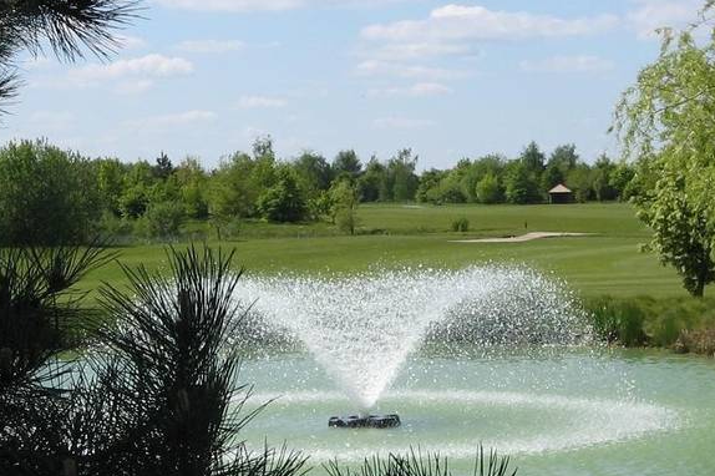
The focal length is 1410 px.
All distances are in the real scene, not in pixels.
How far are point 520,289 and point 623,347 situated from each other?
148 inches

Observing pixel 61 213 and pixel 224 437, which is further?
pixel 61 213

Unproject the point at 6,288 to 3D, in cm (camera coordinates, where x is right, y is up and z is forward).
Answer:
(-89, -13, 363)

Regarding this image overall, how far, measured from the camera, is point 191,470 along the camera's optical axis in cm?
311

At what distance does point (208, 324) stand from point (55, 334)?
605 mm

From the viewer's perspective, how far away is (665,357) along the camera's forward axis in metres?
25.3

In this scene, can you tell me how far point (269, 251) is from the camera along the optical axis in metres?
51.8

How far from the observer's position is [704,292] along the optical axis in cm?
3437

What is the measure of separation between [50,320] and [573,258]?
42213mm

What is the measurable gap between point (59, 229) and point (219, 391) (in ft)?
3.99

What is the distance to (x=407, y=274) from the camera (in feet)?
131

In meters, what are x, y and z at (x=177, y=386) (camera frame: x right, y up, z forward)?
(-0.40, -0.34, 3.19)

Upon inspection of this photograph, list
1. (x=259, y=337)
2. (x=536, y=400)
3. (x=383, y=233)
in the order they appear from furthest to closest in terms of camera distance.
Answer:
1. (x=383, y=233)
2. (x=259, y=337)
3. (x=536, y=400)

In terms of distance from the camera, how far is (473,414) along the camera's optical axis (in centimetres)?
1848

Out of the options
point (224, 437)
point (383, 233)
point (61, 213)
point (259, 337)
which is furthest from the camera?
point (383, 233)

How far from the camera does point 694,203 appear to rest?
14593mm

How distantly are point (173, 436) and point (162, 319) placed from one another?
0.30 metres

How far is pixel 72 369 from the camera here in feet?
12.5

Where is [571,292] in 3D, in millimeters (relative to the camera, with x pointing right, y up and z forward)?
(4691, -1188, 30751)

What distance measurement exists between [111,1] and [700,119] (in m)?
10.9

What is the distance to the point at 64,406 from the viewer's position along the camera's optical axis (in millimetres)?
3457

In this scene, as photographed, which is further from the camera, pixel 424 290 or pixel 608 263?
pixel 608 263

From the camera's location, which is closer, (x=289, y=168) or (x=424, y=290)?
(x=424, y=290)
